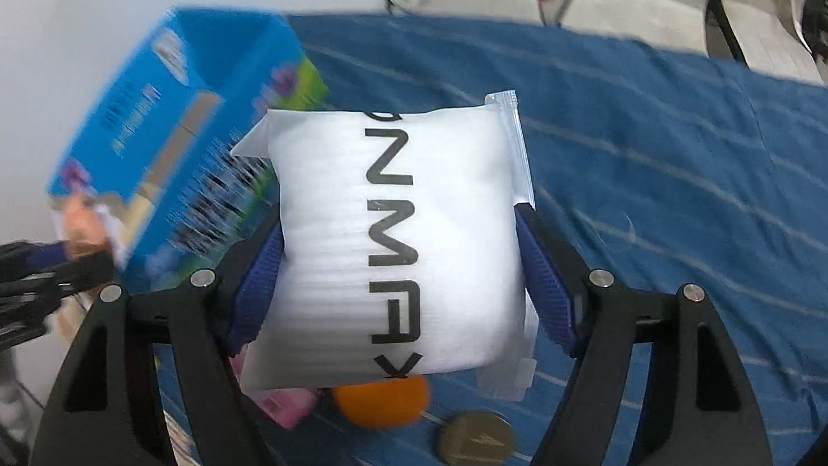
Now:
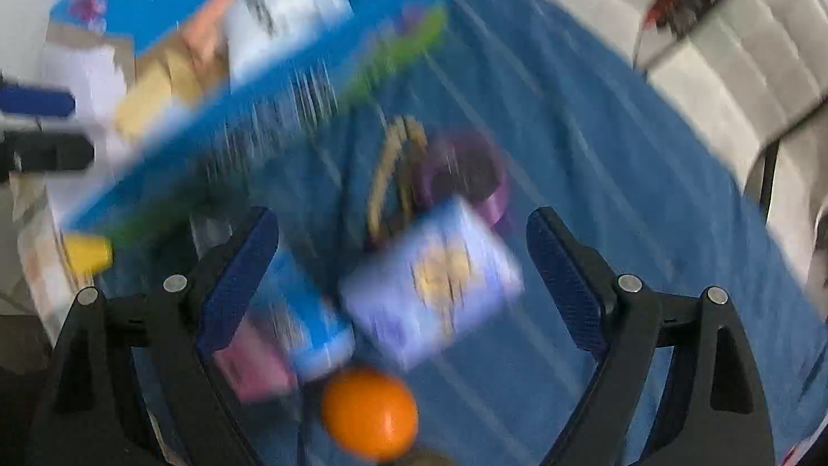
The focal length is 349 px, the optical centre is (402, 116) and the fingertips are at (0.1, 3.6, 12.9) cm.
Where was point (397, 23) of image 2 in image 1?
[274, 88]
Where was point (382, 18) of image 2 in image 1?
[262, 89]
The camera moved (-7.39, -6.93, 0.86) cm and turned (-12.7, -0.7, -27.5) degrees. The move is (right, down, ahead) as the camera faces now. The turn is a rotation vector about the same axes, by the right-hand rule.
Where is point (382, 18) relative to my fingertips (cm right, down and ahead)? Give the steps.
Match in image 1: (262, 89)
Lens distortion: too large to triangulate
Estimated depth ≈ 25.3 cm
Right of the camera ≈ -1.5 cm
Down from the camera ≈ -7.3 cm
Offset = (right, down, depth) − fingertips = (-1.5, -7.3, 25.3) − (0.1, 3.6, 12.9) = (-1.6, -10.9, 12.4) cm
Between the fingers? no
